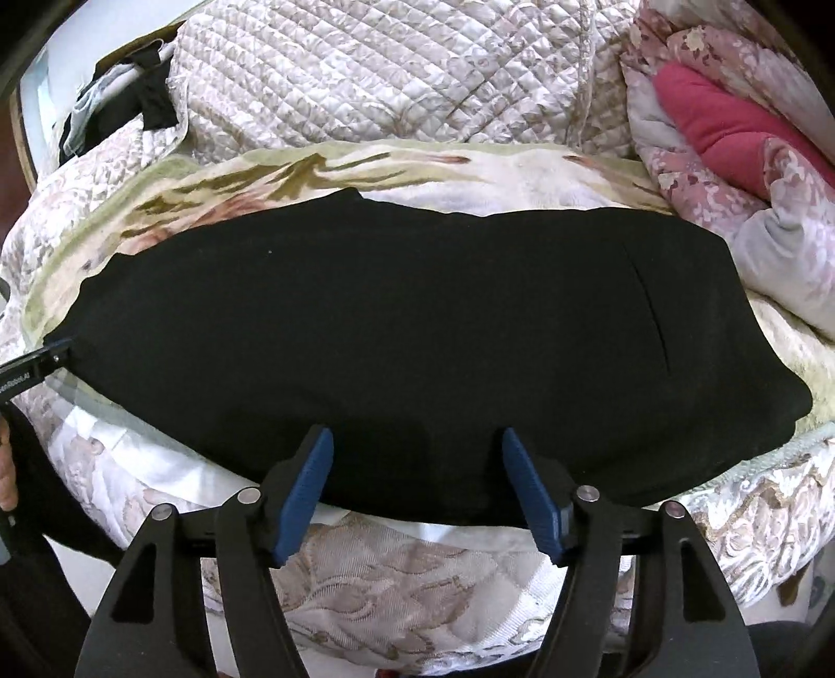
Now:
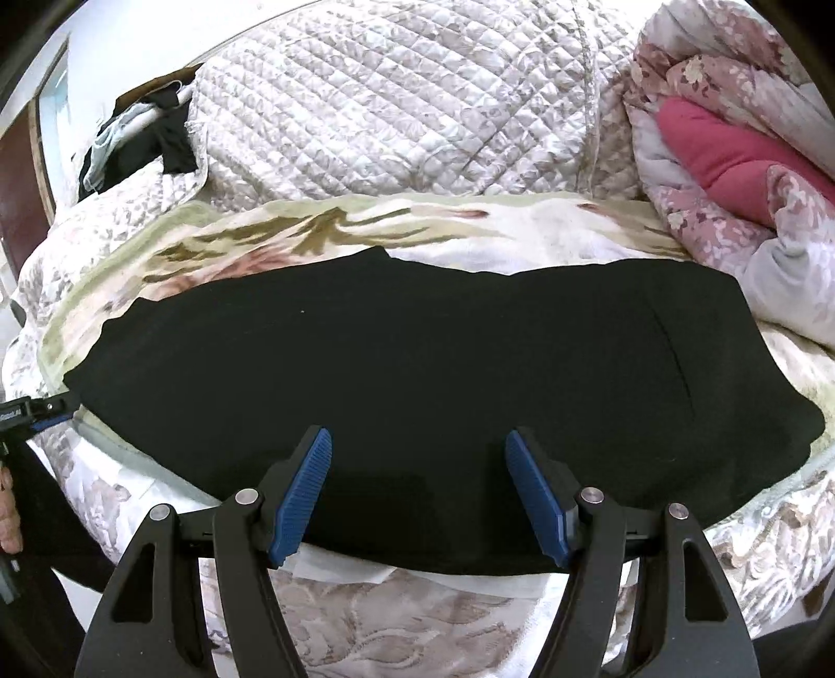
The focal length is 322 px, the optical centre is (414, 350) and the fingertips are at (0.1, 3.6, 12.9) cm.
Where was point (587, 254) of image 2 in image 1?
[567, 201]
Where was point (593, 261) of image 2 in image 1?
[572, 207]
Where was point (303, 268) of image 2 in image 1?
[276, 211]
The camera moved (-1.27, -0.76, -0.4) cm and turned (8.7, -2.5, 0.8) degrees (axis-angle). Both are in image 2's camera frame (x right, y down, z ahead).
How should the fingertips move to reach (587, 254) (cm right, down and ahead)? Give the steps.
Same point in image 1: (567, 201)
Lens distortion: too large to triangulate
Depth by eye ~ 24.7 cm
Right of the camera ~ 15.3 cm
Down from the camera ~ -8.5 cm
From the fingertips = (right, down, depth) - fingertips = (15.3, -8.5, 24.7) - (0.1, 3.6, 12.9) = (15.2, -12.1, 11.8) cm
Would closing now pinch that exact spot? no
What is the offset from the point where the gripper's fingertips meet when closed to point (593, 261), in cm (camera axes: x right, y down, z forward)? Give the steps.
Same point in image 1: (572, 207)
Lens distortion: too large to triangulate
Depth by eye ~ 23.6 cm
Right of the camera ~ 15.1 cm
Down from the camera ~ -7.6 cm
From the fingertips = (right, down, depth) - fingertips = (15.1, -7.6, 23.6) - (0.1, 3.6, 12.9) = (15.0, -11.2, 10.7) cm
Would closing now pinch that exact spot? no
